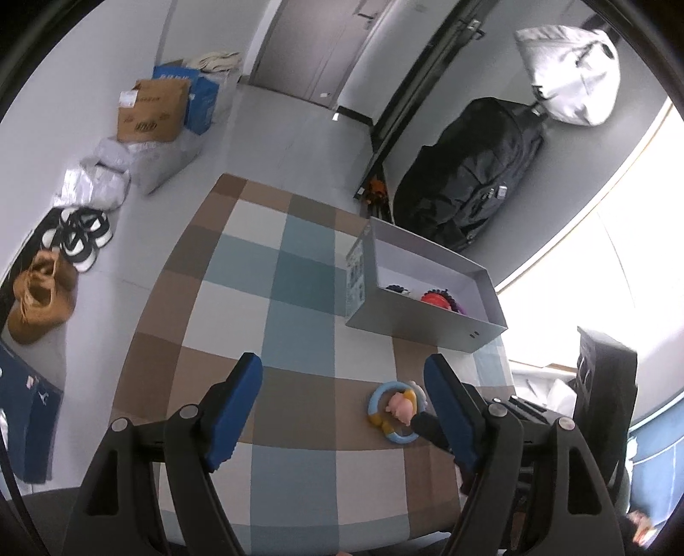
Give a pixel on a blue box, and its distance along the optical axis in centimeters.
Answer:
[201, 101], 81.8 centimeters

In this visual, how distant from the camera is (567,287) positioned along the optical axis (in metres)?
0.484

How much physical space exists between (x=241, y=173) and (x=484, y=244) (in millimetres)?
957

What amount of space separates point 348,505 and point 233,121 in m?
1.704

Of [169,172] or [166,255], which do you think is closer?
[166,255]

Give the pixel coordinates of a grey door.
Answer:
(316, 47)

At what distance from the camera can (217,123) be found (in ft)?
3.760

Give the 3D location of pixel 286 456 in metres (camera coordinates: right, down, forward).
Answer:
(-0.039, 0.117, 0.158)

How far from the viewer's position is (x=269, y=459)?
0.152 meters

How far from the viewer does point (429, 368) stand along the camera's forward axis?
10.3 centimetres

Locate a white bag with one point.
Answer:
(569,73)

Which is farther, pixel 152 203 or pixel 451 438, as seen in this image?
pixel 152 203

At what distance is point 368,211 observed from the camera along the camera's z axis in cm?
117.0

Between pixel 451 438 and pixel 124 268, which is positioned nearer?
pixel 451 438

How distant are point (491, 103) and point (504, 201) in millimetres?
235

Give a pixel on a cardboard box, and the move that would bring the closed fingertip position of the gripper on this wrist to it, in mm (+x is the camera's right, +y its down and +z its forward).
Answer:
(152, 111), offset (-667, -670, 450)

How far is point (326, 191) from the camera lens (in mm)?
1155

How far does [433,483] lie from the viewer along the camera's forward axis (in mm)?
183

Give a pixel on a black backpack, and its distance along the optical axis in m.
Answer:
(466,188), 0.473 m

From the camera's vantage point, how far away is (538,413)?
16.7 centimetres

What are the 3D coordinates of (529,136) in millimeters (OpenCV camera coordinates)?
(387, -320, 366)

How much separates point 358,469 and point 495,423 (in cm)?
14.9
